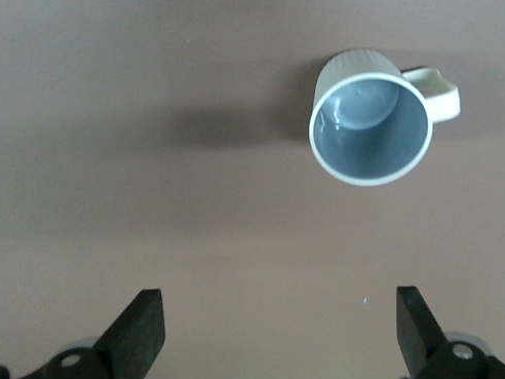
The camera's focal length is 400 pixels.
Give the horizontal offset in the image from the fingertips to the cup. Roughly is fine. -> Right 8 centimetres.
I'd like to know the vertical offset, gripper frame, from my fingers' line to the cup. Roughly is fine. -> Up 7 centimetres.
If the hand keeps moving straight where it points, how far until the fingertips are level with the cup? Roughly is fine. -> 21 centimetres.
